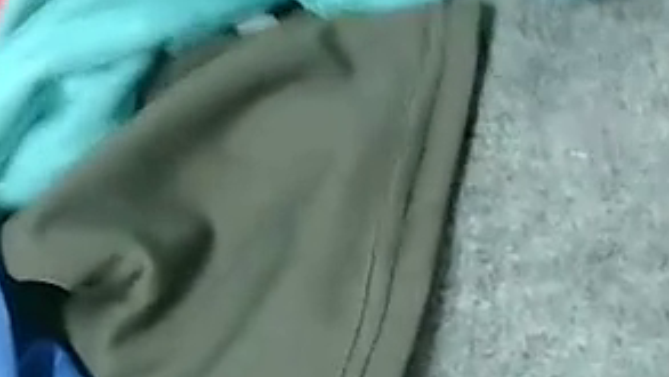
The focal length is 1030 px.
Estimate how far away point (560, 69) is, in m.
0.318
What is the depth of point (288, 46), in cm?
34.3
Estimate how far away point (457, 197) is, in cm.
31.9
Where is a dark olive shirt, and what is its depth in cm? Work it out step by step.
Location: (259, 225)
Endpoints: (14, 217), (450, 217)
Apparent size = 450 - 14 = 436 px
Actual size ≈ 14.0 cm
Depth = focal length * actual size / apparent size = 1030 * 14.0 / 436 = 33.1 cm
